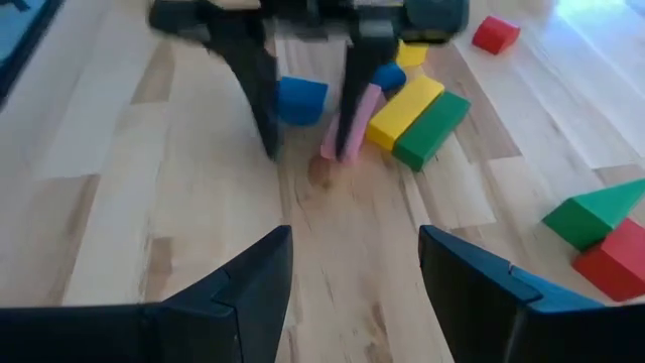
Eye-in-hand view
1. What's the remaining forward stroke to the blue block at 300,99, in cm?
15.5 cm
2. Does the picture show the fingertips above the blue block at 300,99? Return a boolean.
false
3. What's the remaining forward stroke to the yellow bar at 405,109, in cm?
15.8 cm
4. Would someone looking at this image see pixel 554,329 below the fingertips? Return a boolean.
true
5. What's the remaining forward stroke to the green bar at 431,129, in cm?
14.3 cm
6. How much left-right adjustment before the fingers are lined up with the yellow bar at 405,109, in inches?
right by 1.9 in
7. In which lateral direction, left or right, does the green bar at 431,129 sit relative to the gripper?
right
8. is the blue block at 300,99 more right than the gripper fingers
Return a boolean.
false
